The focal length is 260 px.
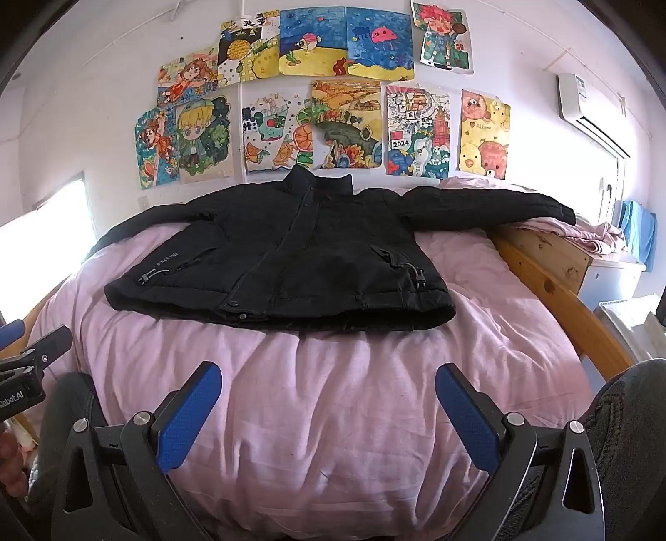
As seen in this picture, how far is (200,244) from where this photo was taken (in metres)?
0.47

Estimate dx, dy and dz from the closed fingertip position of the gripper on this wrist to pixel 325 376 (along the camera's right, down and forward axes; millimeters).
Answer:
(-5, 49, 111)

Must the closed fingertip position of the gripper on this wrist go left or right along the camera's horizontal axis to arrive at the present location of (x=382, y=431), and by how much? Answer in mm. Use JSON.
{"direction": "right", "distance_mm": 44}

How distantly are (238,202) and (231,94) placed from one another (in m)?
0.52

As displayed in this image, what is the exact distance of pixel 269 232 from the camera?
0.58 meters

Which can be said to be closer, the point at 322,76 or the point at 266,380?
the point at 266,380

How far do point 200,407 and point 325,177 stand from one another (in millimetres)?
951

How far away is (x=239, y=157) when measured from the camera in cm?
85.5

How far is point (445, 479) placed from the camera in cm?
15.5

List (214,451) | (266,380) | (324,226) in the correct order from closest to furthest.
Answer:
(214,451)
(266,380)
(324,226)

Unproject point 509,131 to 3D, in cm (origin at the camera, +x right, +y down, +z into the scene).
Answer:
(78.4, -68.4, 74.7)

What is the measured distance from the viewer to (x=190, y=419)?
0.256ft

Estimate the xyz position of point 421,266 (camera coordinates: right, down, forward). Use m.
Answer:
(0.132, -0.032, 0.351)

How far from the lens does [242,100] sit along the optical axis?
29.00 inches

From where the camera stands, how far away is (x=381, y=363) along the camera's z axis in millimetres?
249

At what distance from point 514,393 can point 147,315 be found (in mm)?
450

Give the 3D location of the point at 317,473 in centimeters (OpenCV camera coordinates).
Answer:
(-1.0, 15.0, 16.9)

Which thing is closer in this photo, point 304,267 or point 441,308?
point 441,308

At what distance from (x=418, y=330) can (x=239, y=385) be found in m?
0.20

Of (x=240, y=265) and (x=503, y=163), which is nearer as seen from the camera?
(x=240, y=265)

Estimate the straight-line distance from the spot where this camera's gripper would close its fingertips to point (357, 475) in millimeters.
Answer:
122

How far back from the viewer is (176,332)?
26.8 cm

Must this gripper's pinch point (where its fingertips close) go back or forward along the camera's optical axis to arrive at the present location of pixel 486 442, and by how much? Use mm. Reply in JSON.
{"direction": "back", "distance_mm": 68}

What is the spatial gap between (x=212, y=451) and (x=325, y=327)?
17.7 centimetres

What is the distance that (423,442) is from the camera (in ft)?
0.59

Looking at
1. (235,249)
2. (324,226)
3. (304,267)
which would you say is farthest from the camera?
(324,226)

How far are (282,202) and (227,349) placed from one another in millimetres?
550
